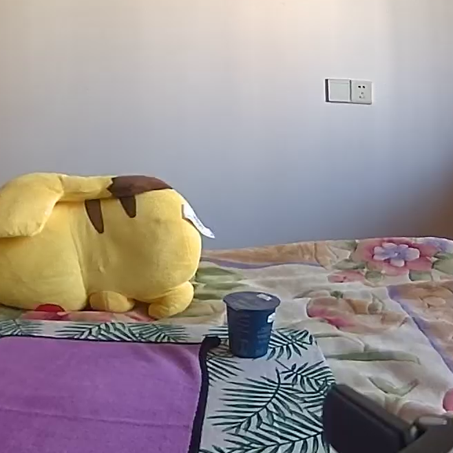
If the photo were cut along a vertical line running between the yellow plush toy and the dark cup, which piece would hold the dark cup, the right or left one?
[1] right
[2] left
[1] right
Turn this picture upside down. Is the yellow plush toy then on the left or right of the dark cup?
[1] left
[2] right
[2] right
